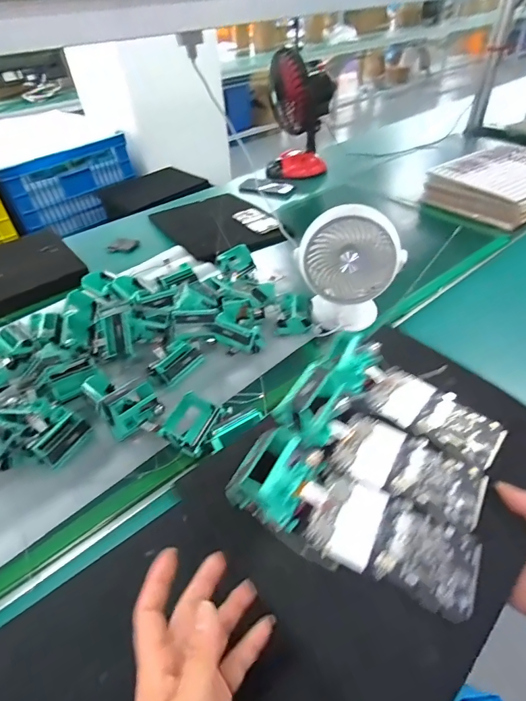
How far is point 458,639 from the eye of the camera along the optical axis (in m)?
0.281

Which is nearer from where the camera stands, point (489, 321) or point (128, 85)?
point (489, 321)

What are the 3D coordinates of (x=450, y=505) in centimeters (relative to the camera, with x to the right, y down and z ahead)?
(16.4, 13.6, 34.7)

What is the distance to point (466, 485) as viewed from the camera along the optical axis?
14.01 inches

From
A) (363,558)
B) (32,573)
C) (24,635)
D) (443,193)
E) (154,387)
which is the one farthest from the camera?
(443,193)

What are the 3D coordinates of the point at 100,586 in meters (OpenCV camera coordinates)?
(-0.166, 0.242, 0.408)

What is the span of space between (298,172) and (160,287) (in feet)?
2.536

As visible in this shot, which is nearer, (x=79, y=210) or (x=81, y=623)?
(x=81, y=623)

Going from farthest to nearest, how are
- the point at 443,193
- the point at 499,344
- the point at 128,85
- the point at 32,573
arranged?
the point at 128,85 > the point at 499,344 > the point at 443,193 > the point at 32,573

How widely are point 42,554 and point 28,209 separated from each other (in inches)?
53.47

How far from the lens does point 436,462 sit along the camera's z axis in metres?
0.373

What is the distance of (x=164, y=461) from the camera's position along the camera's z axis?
498 mm

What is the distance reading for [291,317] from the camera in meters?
0.640

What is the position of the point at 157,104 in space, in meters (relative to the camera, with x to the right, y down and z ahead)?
(-0.416, -0.971, 1.568)

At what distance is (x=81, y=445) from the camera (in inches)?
19.83

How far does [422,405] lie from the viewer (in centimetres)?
42.1

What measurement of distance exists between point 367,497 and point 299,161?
1.187 metres

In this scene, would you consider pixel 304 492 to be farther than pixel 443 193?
No

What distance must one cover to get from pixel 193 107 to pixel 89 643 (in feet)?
5.989

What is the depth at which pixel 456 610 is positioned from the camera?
11.50 inches

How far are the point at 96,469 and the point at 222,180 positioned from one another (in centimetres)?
171.7

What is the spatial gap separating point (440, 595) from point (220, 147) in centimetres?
192.7

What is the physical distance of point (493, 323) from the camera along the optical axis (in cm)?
113.8
